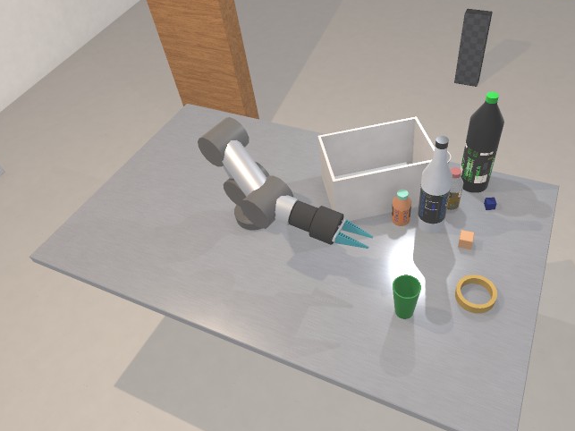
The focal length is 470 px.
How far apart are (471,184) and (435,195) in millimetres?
237

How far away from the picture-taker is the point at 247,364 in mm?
1904

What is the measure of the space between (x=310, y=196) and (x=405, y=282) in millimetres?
460

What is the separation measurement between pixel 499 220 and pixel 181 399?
133.9 centimetres

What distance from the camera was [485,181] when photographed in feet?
4.39

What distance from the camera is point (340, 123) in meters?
2.87

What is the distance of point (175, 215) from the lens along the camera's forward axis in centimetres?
147.0

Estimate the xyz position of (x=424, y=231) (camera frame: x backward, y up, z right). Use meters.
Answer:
(-1.297, -0.043, 0.384)

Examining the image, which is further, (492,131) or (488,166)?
(488,166)

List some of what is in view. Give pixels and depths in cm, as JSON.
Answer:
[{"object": "cup", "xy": [406, 290], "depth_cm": 111.9}, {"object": "bottle", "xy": [401, 208], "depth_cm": 127.0}]

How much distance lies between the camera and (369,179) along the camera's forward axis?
1.25 m

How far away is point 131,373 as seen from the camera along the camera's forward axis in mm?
1951

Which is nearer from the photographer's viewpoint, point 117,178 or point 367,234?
point 367,234

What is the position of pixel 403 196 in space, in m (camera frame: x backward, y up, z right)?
(-1.253, 0.052, 0.314)

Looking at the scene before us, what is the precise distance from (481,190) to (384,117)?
1582mm

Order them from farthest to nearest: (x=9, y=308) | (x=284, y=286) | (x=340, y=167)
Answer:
(x=9, y=308)
(x=340, y=167)
(x=284, y=286)

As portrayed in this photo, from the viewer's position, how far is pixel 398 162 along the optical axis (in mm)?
1487

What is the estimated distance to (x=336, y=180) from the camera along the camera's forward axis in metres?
1.24
